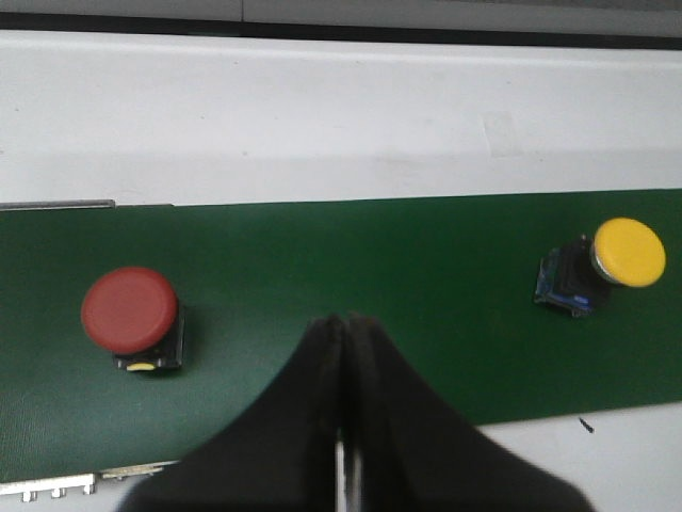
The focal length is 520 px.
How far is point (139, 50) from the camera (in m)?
0.444
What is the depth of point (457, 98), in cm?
47.7
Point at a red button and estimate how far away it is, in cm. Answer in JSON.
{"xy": [129, 309], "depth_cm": 24.1}
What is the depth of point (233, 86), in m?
0.445
